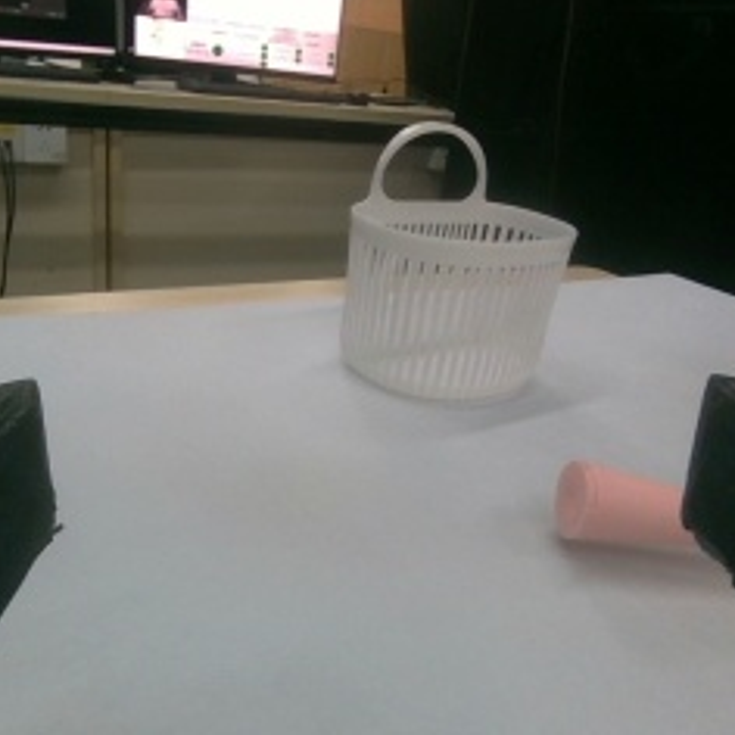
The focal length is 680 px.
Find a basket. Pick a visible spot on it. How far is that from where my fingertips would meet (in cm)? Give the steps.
Where the fingertips would meet: pixel (358, 406), depth ≈ 11.4 cm
Basket: pixel (456, 260), depth ≈ 33.7 cm
Ahead = object depth - fingertip depth = 33.7 - 11.4 = 22.3 cm
Right of the fingertips ≈ 6.8 cm
Down from the fingertips ≈ -5.8 cm
Distance = √(ahead² + right² + down²) = √(22.3² + 6.8² + (-5.8)²) = 24.0 cm
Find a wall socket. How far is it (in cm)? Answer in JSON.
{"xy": [38, 141], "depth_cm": 134.0}
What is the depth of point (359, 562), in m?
0.253
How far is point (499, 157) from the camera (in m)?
1.495
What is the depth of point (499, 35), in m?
1.380
